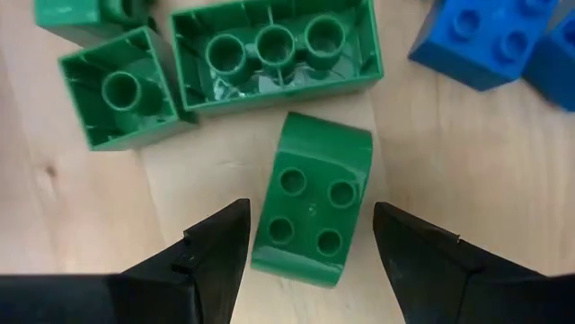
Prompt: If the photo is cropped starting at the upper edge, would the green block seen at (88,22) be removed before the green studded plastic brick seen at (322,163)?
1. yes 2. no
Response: 1

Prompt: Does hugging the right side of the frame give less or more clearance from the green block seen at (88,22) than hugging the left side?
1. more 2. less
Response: 1

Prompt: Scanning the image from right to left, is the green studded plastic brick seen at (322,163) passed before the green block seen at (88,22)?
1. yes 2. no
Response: 1

